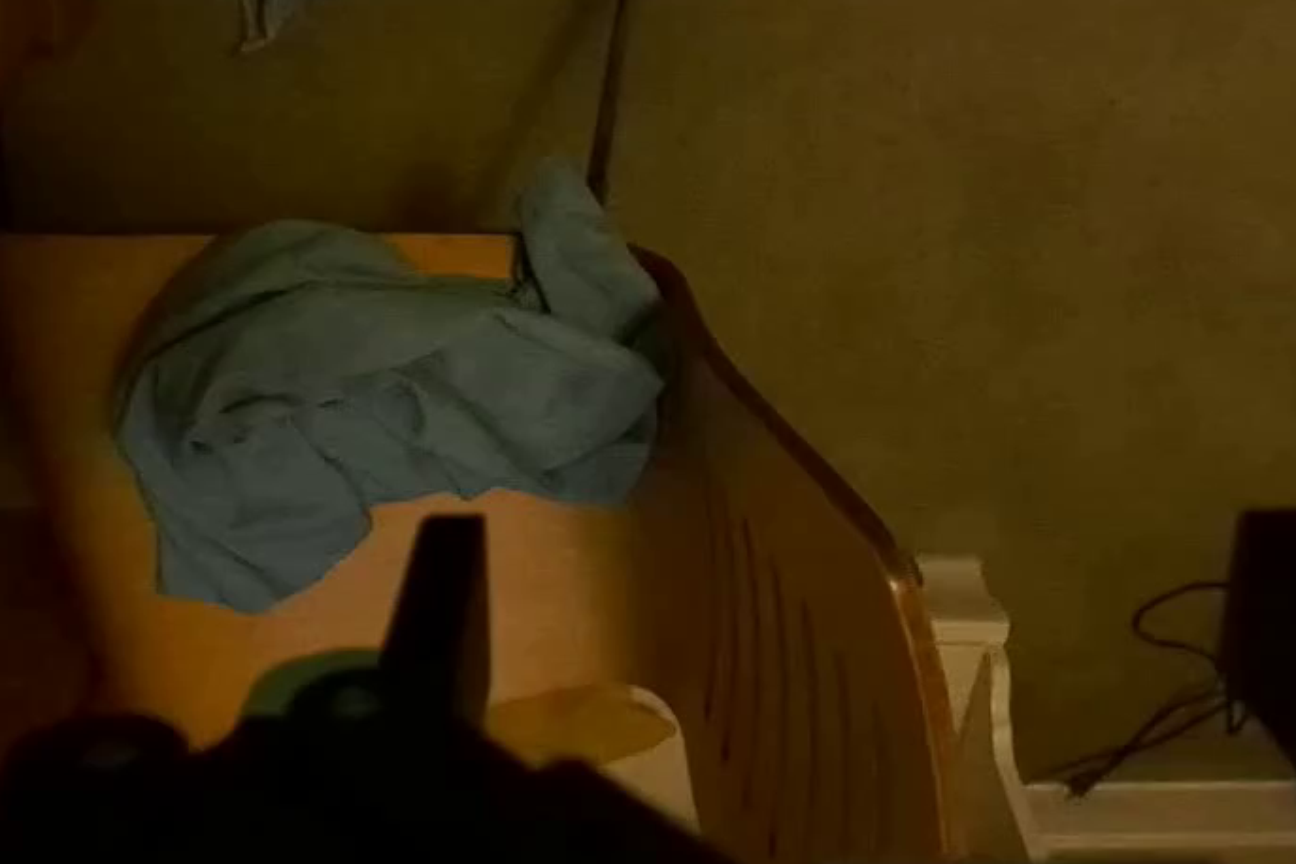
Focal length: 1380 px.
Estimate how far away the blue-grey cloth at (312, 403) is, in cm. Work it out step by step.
True size ≈ 33.7 cm
Opposite edges: (126, 460), (657, 298)
Size in pixels = √((657 − 126)² + (460 − 298)²) = 555 px
Depth = focal length × true size / size in pixels = 1380 × 33.7 / 555 = 83.8 cm
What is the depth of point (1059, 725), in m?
1.623
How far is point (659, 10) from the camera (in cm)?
115.7
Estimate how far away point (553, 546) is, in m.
0.957
